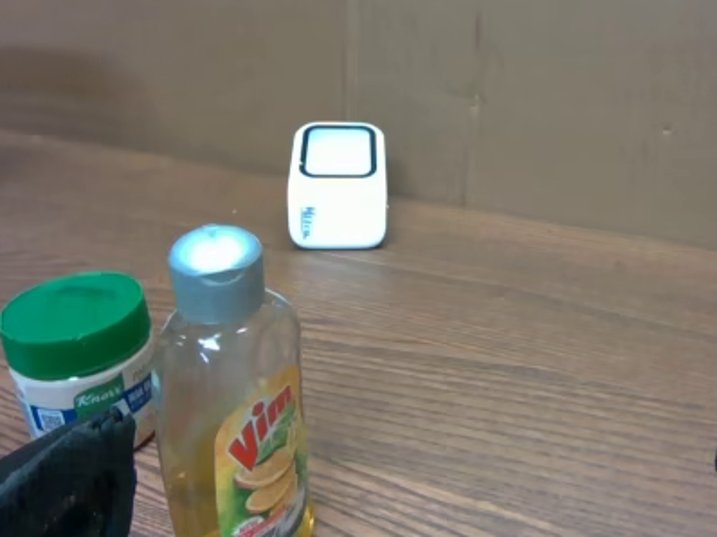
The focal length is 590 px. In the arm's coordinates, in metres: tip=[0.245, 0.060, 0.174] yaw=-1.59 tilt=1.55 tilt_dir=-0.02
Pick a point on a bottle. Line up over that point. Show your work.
Bottle: pixel (233, 433)
Going straight down, the gripper lands: below the picture
Offset right in the picture: about -0.073 m
Offset up in the picture: about 0.092 m
Picture right, in the arm's axes = (cos(yaw), sin(yaw)) = (cos(-1.59), sin(-1.59)) = (-0.019, -1.000)
Picture up, in the arm's axes = (-sin(yaw), cos(yaw)) = (1.000, -0.019)
Move = offset right * picture right + offset up * picture up = -0.073 * (-0.019, -1.000) + 0.092 * (1.000, -0.019) = (0.093, 0.071) m
New position = tip + move = (0.245, 0.060) + (0.093, 0.071) = (0.338, 0.131) m
Length of the move = sqrt(0.093^2 + 0.071^2) = 0.117 m
Lined up before moving (within 0.02 m)? 0.117 >= 0.02, so no
